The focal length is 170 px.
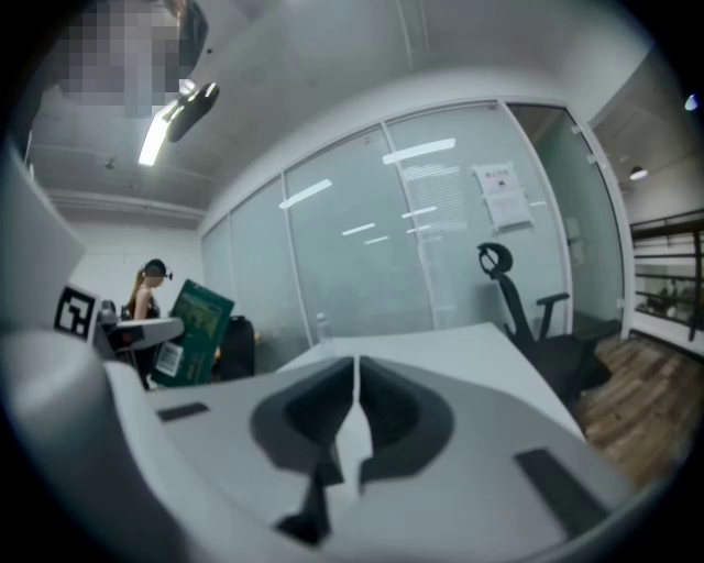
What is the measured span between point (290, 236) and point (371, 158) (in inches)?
38.82

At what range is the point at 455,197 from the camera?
96.8 cm

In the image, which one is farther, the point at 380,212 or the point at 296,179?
the point at 296,179

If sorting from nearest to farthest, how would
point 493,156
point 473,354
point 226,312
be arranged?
point 226,312 → point 473,354 → point 493,156

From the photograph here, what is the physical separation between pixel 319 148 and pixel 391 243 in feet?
3.762

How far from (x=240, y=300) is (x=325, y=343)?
1.735 metres

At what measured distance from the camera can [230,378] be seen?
0.743m

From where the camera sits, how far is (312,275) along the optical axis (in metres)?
1.403

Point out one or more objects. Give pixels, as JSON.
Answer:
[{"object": "tissue pack", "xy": [194, 333]}]

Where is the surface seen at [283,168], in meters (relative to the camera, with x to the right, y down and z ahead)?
(-0.783, -1.134, 1.490)

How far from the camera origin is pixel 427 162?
40.13 inches

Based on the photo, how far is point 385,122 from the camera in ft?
3.610

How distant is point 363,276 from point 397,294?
283 mm

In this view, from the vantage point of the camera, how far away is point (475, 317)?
3.123 ft

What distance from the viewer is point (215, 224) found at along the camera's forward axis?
2068 millimetres

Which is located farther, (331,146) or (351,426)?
(331,146)

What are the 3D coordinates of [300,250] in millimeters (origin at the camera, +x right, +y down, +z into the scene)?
(-509, -230, 1442)

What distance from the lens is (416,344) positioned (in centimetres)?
70.9
